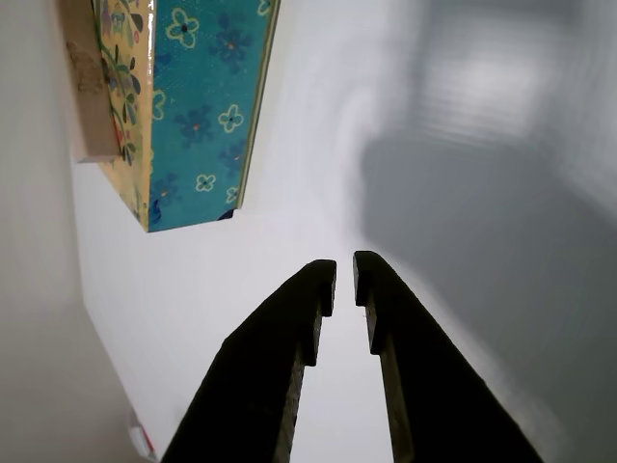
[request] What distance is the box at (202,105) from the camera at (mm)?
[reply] 186mm
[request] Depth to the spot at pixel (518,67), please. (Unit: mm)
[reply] 126mm
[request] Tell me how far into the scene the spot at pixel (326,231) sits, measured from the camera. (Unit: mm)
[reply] 198mm
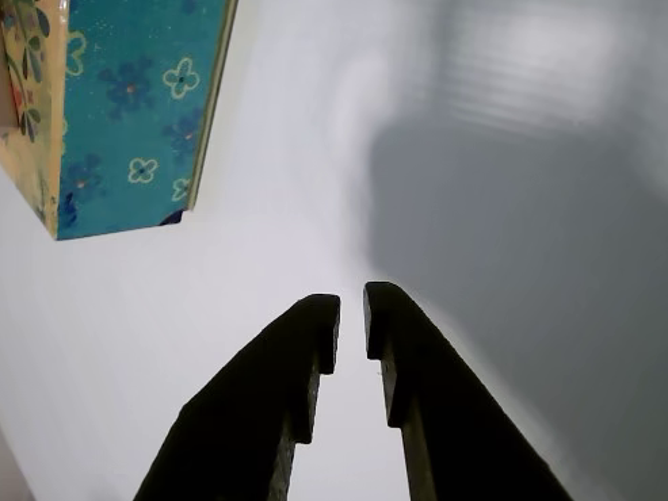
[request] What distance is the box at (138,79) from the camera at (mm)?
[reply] 183mm
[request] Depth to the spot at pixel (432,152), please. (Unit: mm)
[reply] 157mm
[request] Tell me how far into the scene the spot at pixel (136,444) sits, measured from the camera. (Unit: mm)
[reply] 286mm
